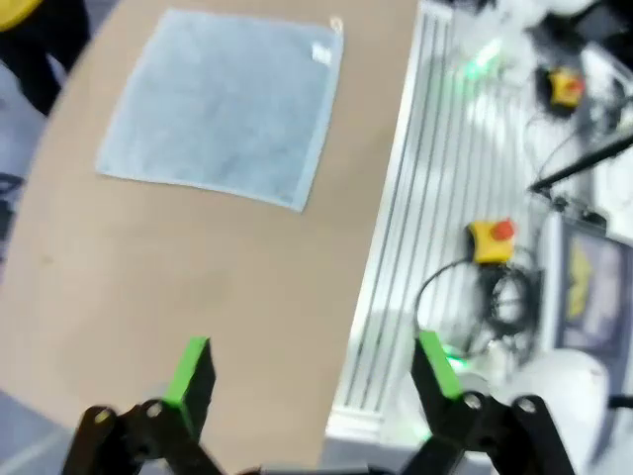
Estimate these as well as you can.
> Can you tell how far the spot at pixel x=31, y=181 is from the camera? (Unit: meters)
0.471 m
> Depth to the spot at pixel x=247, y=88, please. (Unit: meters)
0.530 m
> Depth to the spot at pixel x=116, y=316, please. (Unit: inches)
18.3 in
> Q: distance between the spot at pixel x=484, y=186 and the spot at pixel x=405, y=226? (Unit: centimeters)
21.0 cm
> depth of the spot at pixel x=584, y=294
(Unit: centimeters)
62.6 cm
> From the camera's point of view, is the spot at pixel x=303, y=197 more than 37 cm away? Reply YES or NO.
YES
